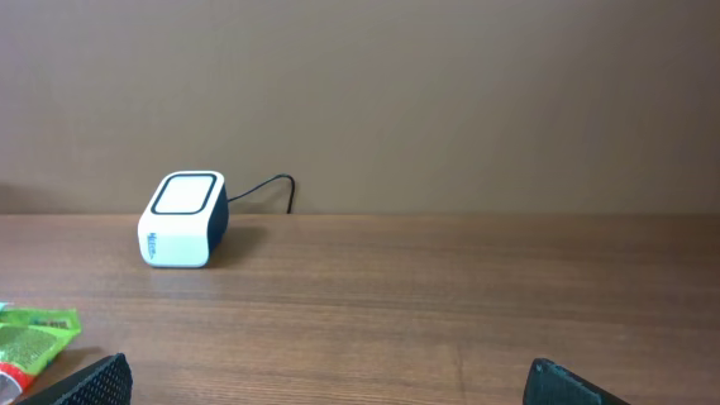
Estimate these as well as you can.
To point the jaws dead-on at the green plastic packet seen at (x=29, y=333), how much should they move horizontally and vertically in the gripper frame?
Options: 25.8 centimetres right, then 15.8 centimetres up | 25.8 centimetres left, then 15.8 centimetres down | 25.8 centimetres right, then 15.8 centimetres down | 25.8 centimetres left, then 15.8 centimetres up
25.8 centimetres left, then 15.8 centimetres down

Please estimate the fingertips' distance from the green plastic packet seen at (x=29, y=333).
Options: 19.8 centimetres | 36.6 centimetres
36.6 centimetres

